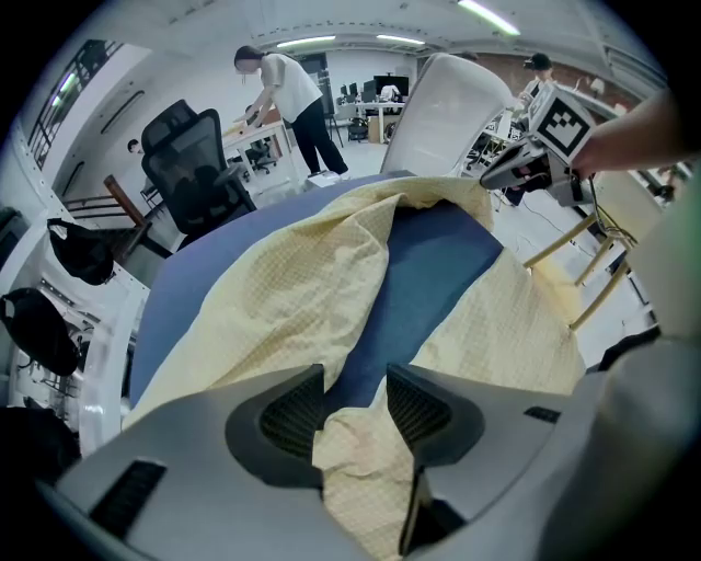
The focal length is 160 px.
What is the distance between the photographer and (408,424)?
70 mm

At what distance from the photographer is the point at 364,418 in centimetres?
9.5

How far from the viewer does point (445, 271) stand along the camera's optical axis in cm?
16.9

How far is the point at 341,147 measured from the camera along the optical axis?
101.13 inches

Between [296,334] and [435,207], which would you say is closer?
[296,334]

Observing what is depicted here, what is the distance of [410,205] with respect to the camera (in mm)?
220

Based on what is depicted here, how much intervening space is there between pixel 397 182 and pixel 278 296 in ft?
0.654

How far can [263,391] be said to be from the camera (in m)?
0.056

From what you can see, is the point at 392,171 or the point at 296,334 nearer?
the point at 296,334

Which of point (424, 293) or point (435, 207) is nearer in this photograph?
point (424, 293)

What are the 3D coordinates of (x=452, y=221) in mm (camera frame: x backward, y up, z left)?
(-210, 90, -144)

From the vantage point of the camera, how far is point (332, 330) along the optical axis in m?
0.141

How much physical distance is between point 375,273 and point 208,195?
3.594ft

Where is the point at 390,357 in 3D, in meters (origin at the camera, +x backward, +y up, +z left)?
(-0.132, -0.062, -0.032)

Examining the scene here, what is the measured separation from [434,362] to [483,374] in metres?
0.046

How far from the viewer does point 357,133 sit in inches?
102.51

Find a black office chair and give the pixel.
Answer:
[192, 164]

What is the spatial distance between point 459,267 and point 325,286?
0.149 meters

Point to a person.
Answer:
[291,92]
